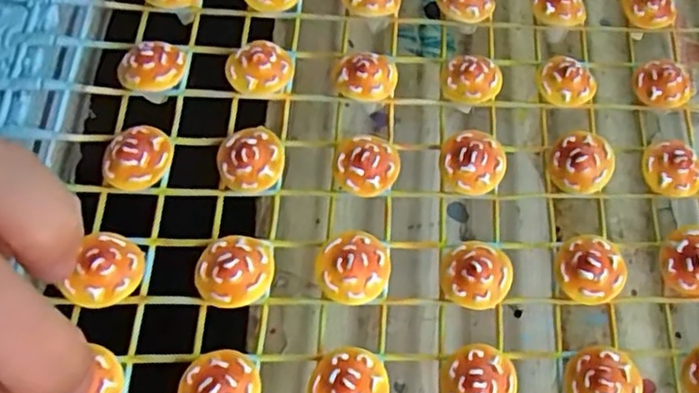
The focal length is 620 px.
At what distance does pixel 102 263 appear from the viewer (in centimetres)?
17.8

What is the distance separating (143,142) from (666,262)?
155mm

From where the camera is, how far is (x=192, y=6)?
0.215m

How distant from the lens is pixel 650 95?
0.187m

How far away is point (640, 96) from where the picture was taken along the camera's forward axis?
0.620ft

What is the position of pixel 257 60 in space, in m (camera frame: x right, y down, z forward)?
(-0.026, -0.042, 0.197)

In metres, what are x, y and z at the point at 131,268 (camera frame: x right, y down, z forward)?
(-0.056, 0.019, 0.182)

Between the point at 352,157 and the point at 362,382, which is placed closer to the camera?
the point at 362,382

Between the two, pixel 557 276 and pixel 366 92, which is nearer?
pixel 557 276

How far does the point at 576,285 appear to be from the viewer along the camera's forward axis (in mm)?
167

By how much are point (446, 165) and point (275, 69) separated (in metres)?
0.061

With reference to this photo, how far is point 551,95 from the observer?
0.623 feet

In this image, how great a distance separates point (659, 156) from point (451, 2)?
0.276ft

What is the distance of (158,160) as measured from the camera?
0.626ft

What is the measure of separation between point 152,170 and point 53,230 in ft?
0.163

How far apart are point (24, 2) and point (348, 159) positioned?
0.387ft

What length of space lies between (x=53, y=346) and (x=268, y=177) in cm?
7.1

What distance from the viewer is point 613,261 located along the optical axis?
16.8 cm

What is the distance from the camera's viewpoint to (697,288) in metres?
0.166

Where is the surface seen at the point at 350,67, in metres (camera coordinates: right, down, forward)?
(0.002, -0.040, 0.195)
